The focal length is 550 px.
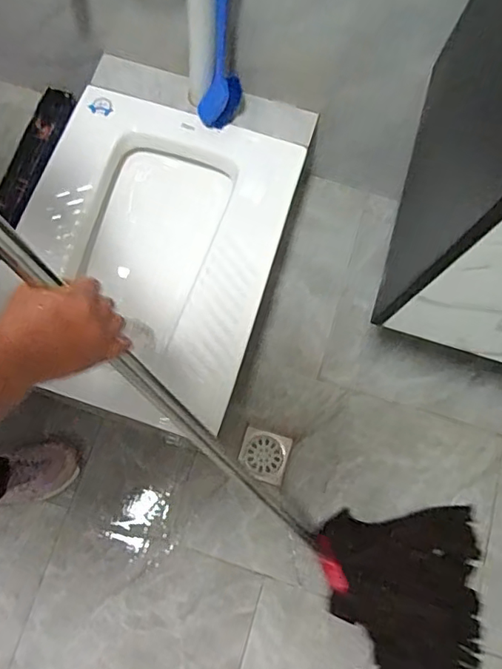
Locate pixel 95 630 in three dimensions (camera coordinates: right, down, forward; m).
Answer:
(-0.292, 0.550, 1.022)

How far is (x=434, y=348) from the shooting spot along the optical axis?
1.21 meters

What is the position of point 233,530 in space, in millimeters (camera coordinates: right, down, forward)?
(-38, 385, 1089)

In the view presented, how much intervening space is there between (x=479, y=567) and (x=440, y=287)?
749 millimetres

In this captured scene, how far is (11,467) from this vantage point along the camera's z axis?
1.01 meters

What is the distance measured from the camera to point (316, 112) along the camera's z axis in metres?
1.08

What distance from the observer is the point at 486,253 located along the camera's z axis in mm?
521

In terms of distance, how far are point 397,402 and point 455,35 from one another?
0.70 m

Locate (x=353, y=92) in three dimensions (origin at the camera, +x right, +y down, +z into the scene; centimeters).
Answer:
(18.8, -45.1, 101.1)

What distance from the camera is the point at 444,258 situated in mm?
566

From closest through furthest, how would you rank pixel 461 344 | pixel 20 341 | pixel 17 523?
pixel 20 341
pixel 461 344
pixel 17 523

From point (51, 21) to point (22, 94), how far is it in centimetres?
32.9

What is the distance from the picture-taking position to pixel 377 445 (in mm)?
1145

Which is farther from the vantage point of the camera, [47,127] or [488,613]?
[47,127]

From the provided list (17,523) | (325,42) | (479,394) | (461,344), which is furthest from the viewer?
(479,394)

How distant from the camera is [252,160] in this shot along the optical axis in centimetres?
104.9

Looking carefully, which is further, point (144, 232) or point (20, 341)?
point (144, 232)

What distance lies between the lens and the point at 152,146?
1.07m

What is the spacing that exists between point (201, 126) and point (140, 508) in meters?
0.77

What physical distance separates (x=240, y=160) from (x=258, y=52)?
198 millimetres

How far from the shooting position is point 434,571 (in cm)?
109.8

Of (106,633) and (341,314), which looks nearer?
(106,633)

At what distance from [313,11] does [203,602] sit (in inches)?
42.40
